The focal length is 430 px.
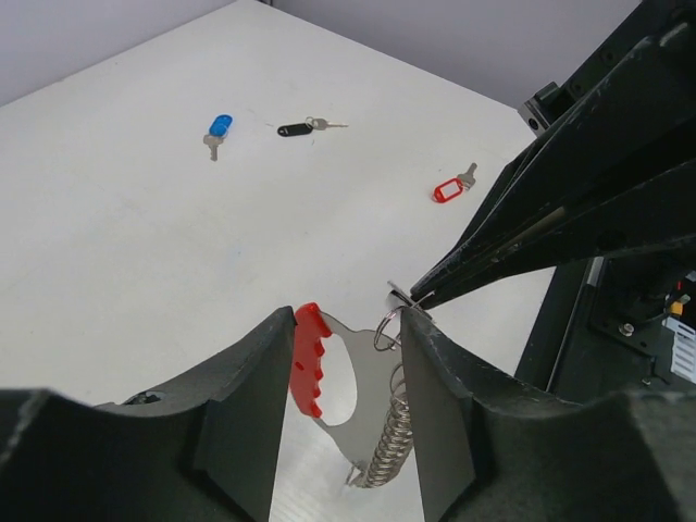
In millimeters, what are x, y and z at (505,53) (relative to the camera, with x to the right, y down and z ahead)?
(251, -346, 686)

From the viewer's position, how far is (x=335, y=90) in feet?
2.140

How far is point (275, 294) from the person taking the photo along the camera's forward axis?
1.401 ft

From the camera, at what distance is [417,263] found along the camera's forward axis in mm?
471

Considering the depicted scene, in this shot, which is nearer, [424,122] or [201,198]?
[201,198]

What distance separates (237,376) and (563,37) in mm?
739

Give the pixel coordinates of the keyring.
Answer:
(380, 331)

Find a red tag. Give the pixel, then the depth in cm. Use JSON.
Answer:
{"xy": [448, 191], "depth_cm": 53.7}

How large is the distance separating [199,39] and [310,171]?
35.9 centimetres

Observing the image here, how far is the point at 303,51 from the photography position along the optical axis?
71.1 cm

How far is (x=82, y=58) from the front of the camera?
608mm

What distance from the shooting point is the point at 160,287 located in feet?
1.365

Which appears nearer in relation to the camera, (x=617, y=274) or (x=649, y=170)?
(x=649, y=170)

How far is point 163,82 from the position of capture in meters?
0.617

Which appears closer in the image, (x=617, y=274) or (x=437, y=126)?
(x=617, y=274)

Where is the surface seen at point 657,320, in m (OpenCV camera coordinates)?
(0.328, 0.056, 0.451)

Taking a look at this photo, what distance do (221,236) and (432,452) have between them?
0.404 meters

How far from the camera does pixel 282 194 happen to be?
0.509 m

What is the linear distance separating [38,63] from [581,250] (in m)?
0.703
